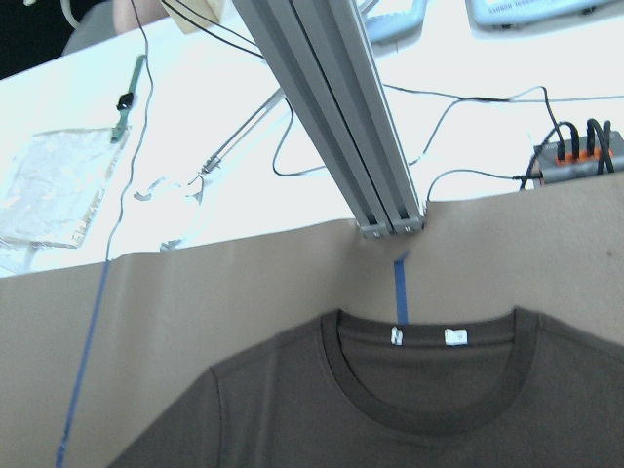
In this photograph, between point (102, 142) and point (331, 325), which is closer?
point (331, 325)

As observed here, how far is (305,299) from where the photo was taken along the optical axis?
48.2cm

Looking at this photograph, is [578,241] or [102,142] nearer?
[578,241]

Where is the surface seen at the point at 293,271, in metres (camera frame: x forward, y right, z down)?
(0.504, -0.022, 0.044)

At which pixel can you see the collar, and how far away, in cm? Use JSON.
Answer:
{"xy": [424, 390], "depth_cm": 39.9}

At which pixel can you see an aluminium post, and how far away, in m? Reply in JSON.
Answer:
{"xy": [342, 117], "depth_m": 0.328}

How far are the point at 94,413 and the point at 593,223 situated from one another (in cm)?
56.0

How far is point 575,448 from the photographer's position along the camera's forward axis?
0.34 meters

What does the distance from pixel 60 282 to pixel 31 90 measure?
77.6 cm

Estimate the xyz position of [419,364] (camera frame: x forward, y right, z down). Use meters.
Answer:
(0.411, 0.097, 0.120)

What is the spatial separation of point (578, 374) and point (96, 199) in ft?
2.67

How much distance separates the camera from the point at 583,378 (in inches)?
14.20

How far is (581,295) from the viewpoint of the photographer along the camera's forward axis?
0.39 meters

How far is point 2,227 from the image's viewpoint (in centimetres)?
91.7

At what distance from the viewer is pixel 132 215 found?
0.80 metres

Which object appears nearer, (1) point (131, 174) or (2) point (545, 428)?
(2) point (545, 428)

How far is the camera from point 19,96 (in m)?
1.17

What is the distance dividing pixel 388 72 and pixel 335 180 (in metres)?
0.42

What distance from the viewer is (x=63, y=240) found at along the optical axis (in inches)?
32.67
